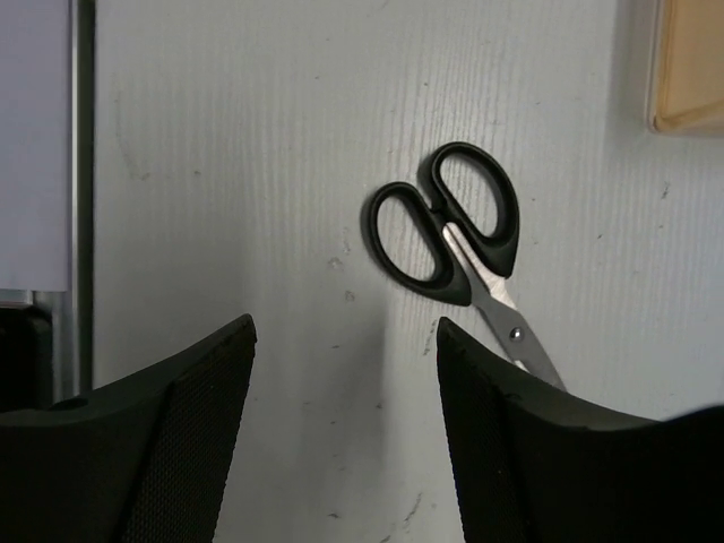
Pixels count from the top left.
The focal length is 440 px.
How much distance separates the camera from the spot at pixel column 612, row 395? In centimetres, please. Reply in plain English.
Maybe 20.5 cm.
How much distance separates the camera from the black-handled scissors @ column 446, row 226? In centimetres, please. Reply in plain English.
Maybe 18.8 cm.
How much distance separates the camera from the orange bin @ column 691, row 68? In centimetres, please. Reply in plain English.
Maybe 17.3 cm.
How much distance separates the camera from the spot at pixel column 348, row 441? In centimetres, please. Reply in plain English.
Maybe 19.6 cm.
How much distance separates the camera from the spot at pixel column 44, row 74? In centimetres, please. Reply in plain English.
Maybe 17.0 cm.
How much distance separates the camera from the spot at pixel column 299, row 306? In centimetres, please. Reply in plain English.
Maybe 18.9 cm.
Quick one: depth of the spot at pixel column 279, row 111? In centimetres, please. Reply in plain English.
Depth: 18.1 cm.
